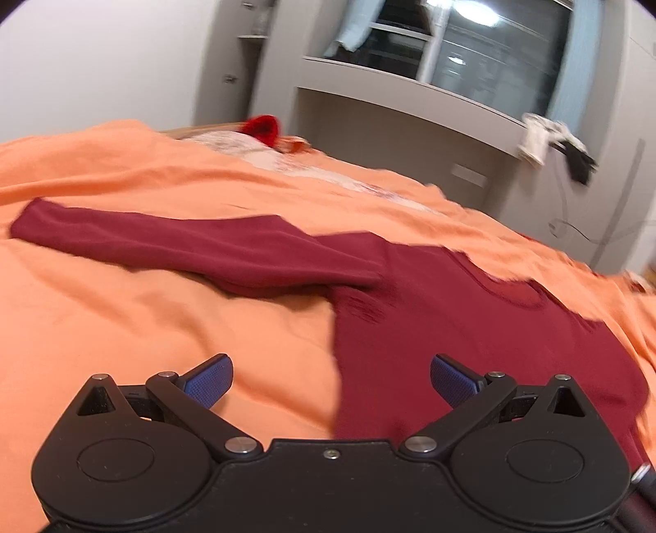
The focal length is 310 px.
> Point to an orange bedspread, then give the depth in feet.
x=143, y=328, 0.6 ft
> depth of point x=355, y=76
4.7 ft
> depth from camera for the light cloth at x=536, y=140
4.0 ft
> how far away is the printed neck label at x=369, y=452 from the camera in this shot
not in the image
